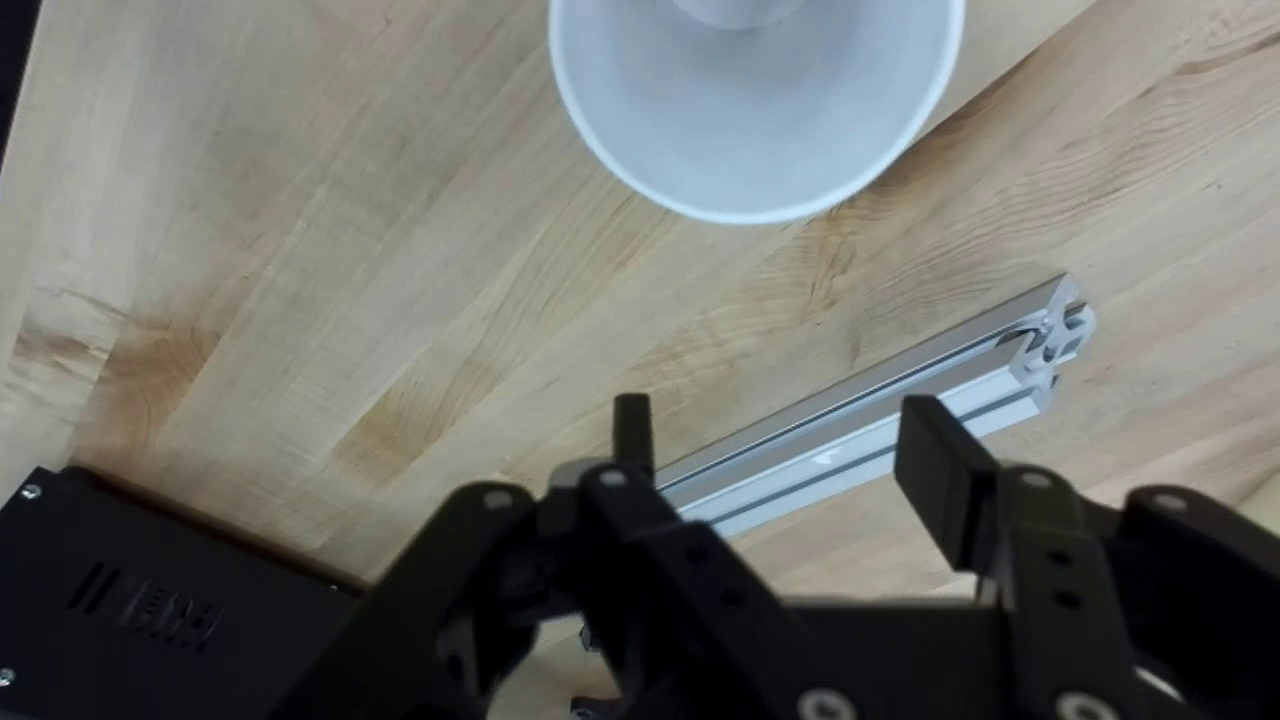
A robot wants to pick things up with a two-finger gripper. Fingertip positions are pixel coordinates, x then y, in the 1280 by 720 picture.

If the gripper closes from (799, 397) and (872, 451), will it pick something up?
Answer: Yes

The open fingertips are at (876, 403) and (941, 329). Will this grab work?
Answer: No

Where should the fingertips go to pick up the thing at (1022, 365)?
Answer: [[833, 374], [903, 441]]

